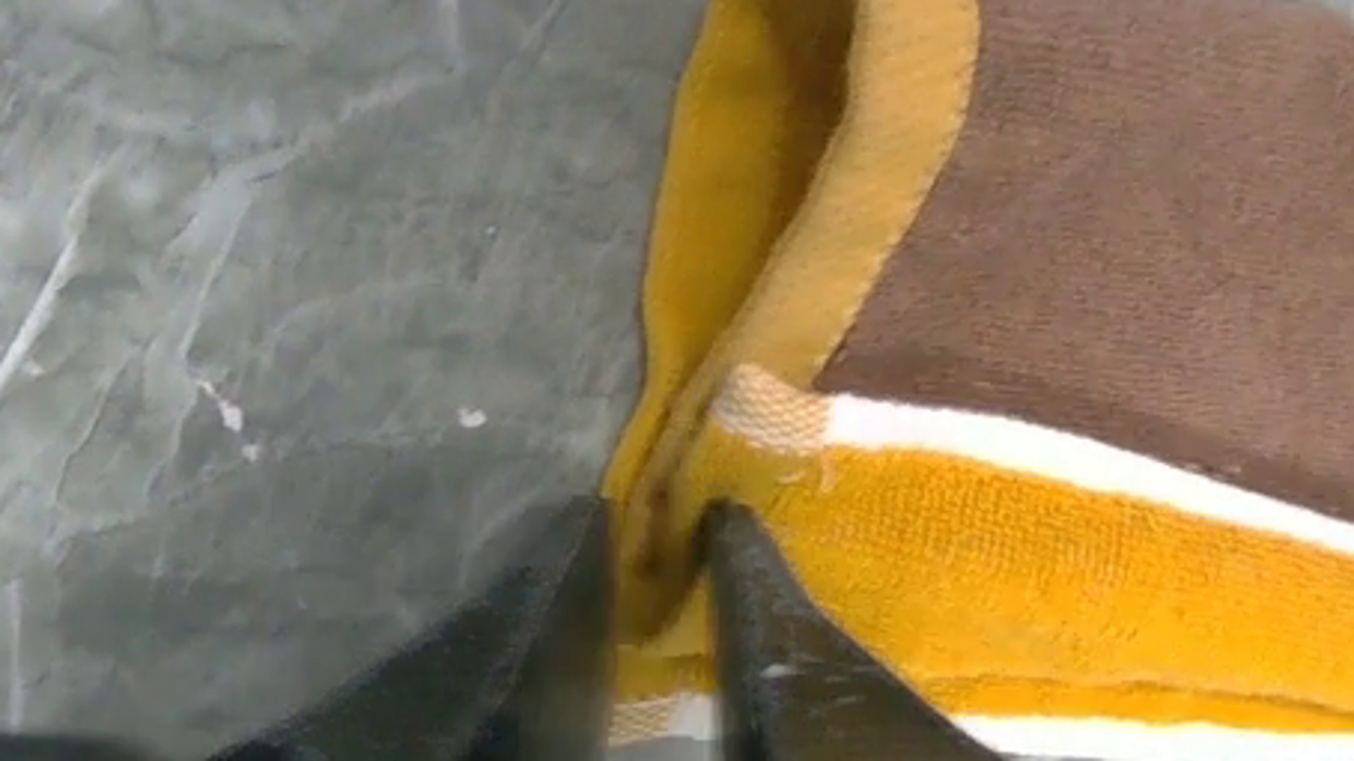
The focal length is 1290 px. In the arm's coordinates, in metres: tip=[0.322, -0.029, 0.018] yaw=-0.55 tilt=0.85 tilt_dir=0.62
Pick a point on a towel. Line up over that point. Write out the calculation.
Towel: pixel (1266, 398)
Spot straight below the gripper: (638, 516)
Offset right in the picture ≈ 0.106 m
Offset up in the picture ≈ 0.010 m
Picture right, in the arm's axes = (cos(yaw), sin(yaw)) = (cos(-0.55), sin(-0.55)) = (0.853, -0.523)
Picture up, in the arm's axes = (-sin(yaw), cos(yaw)) = (0.523, 0.853)
Move = offset right * picture right + offset up * picture up = 0.106 * (0.853, -0.523) + 0.010 * (0.523, 0.853) = (0.096, -0.047) m
New position = tip + move = (0.322, -0.029) + (0.096, -0.047) = (0.418, -0.076) m
Length of the move = sqrt(0.096^2 + (-0.047)^2) = 0.107 m
Lined up before the move (within 0.02 m)? 0.107 >= 0.02, so no
